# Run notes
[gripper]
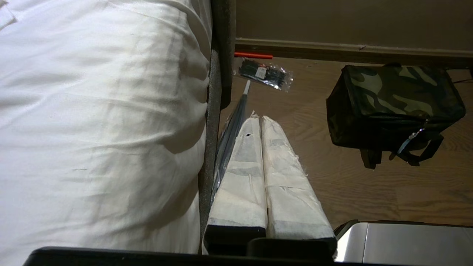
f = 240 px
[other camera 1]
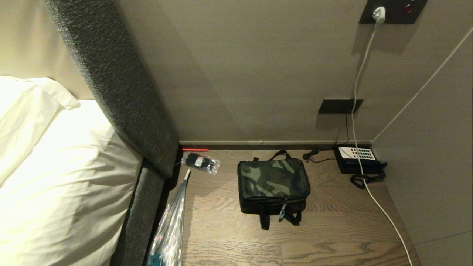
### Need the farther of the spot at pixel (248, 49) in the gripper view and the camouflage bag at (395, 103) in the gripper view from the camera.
the spot at pixel (248, 49) in the gripper view

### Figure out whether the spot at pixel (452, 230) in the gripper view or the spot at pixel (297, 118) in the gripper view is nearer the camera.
the spot at pixel (452, 230) in the gripper view

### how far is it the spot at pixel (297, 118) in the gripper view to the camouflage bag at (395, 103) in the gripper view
~29.6 cm

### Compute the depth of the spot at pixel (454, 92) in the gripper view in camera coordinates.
~68.4 cm

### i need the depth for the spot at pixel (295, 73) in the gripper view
~93.2 cm

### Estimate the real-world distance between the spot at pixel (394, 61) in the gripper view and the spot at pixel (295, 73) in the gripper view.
~39.6 cm

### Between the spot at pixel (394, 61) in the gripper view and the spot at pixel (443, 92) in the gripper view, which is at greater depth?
the spot at pixel (394, 61) in the gripper view

